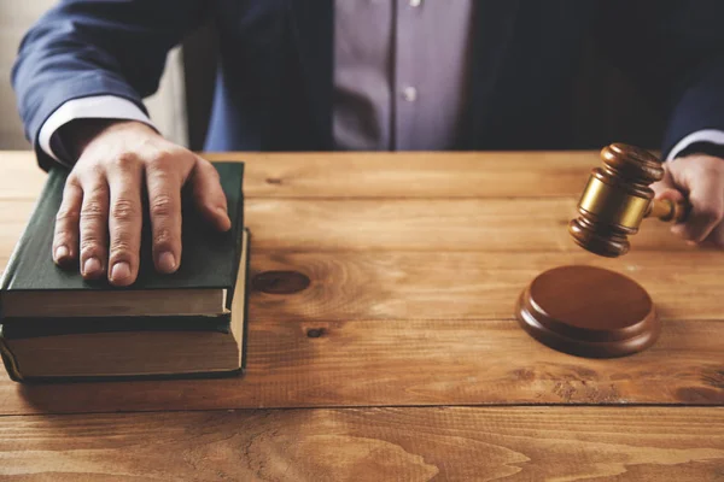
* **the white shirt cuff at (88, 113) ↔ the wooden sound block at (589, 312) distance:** 0.424 m
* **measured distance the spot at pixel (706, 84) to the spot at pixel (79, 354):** 0.649 m
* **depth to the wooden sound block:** 0.745 m
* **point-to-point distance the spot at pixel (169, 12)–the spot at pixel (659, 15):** 0.508 m
